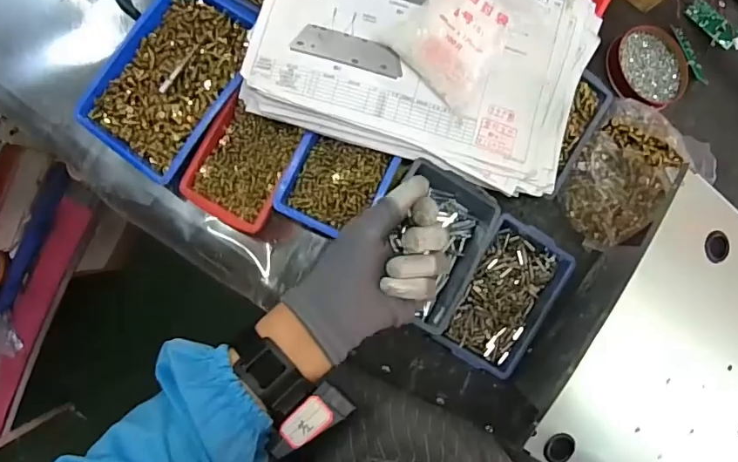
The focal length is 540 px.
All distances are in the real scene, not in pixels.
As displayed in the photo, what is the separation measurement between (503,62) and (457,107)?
0.240 ft

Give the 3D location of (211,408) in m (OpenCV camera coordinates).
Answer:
(-0.105, 0.116, 0.329)

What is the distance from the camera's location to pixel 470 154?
0.503m

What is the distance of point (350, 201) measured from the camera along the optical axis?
1.724ft

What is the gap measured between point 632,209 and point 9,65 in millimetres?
796

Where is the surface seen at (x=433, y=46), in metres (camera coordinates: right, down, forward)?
(0.057, -0.164, 0.455)

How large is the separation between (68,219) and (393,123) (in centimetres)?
75.8

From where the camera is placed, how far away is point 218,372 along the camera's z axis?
35.1cm

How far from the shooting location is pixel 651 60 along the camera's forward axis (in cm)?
55.0

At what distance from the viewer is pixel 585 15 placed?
488 mm

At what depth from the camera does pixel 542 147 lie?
0.507 meters

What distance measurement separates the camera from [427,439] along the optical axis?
0.377 metres

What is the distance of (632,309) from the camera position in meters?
0.416

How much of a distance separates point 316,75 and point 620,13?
37.8cm

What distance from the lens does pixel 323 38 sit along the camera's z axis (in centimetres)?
48.6

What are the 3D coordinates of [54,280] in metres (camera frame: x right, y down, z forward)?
(-0.637, 0.089, 0.947)
